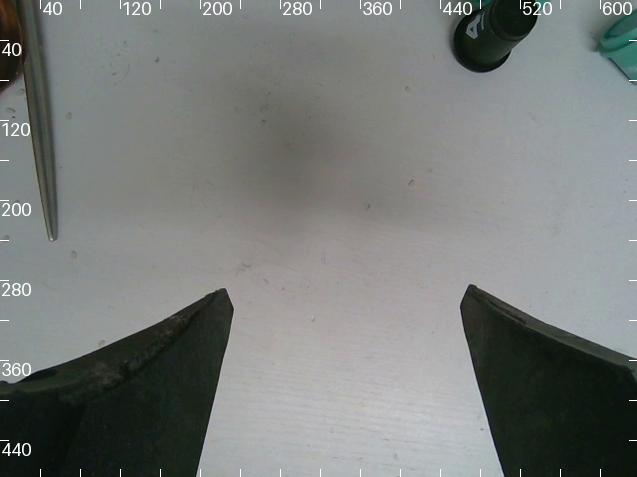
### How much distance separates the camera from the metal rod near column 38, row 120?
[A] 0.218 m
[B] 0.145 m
[A]

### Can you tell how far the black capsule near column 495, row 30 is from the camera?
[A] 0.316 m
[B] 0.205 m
[B]

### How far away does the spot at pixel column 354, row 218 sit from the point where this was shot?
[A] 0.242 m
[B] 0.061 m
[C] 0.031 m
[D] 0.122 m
[A]

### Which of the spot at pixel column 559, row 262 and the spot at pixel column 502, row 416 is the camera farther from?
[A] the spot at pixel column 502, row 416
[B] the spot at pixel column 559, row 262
[B]

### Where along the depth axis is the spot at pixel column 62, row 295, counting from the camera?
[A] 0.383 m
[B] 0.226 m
[B]

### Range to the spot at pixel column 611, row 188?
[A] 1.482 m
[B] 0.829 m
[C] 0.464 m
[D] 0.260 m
[D]

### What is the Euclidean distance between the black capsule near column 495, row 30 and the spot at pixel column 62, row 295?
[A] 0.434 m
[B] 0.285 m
[B]

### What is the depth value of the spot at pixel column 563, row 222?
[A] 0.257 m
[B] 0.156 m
[A]

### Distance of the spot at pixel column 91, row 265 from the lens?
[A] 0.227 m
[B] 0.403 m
[A]

